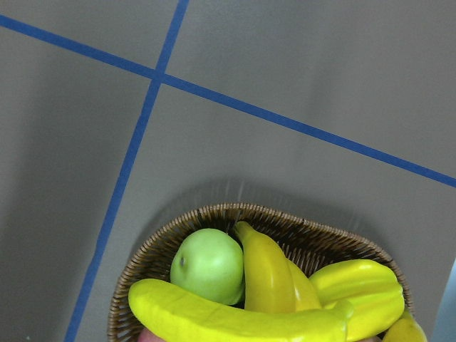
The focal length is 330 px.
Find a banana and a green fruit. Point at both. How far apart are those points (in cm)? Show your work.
Banana: pixel (269, 288), depth ≈ 26.4 cm
Green fruit: pixel (208, 263), depth ≈ 28.5 cm
Offset across the image ≈ 5.2 cm
Depth offset = 28.5 - 26.4 = 2.1 cm
Straight-line distance = √(offset across the image² + depth offset²) = √(5.2² + 2.1²) = 5.6 cm
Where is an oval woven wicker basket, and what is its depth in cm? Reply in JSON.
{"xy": [315, 245], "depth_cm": 34.8}
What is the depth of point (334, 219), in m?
0.372
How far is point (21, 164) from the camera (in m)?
0.322
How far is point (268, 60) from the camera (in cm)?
35.1
